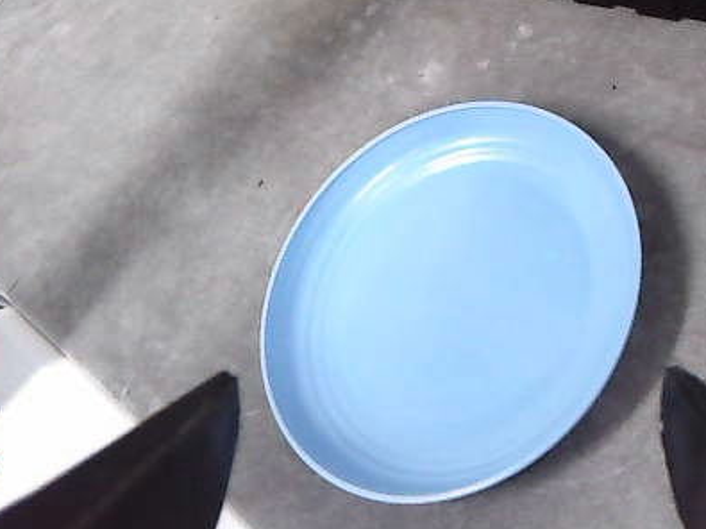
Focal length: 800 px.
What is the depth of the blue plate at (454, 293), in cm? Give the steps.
True size ≈ 19.4 cm
Edges: (298, 454), (602, 151)
Size in the image = √((602 − 298)² + (454 − 151)²) = 429 px
Distance = focal length × true size / size in the image = 800 × 19.4 / 429 = 36.2 cm
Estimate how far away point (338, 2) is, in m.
0.557
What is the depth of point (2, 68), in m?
0.745
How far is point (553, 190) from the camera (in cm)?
38.9
